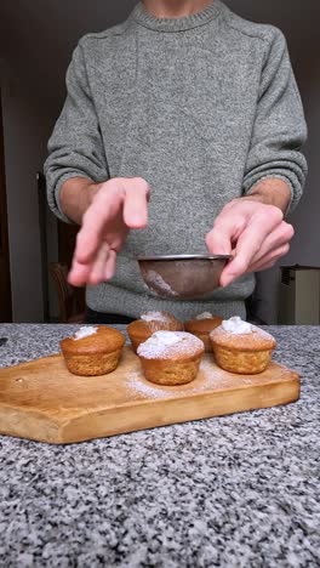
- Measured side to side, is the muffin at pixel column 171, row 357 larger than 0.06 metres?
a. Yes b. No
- a
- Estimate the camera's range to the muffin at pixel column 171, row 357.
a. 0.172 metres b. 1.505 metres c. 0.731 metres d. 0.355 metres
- c
